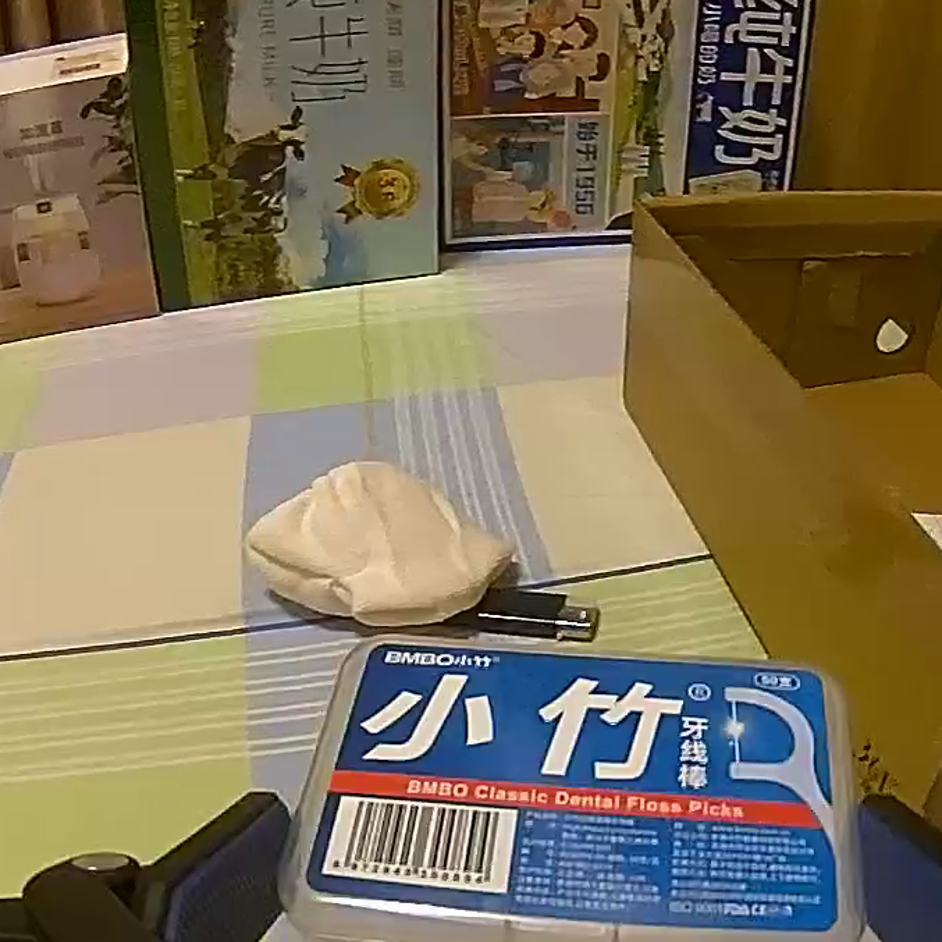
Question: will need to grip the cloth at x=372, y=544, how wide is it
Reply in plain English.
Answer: The cloth at x=372, y=544 has a width of 0.089 m.

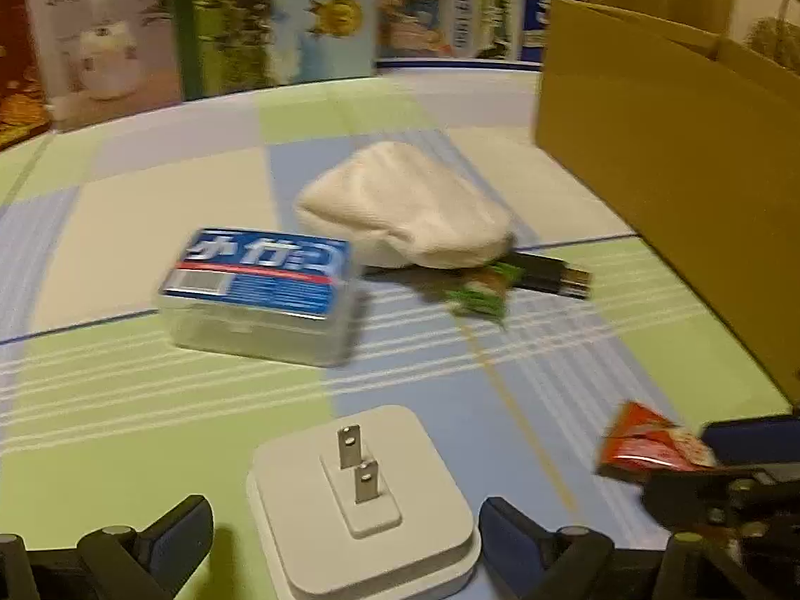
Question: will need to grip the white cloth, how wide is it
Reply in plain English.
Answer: The white cloth has a width of 0.091 m.

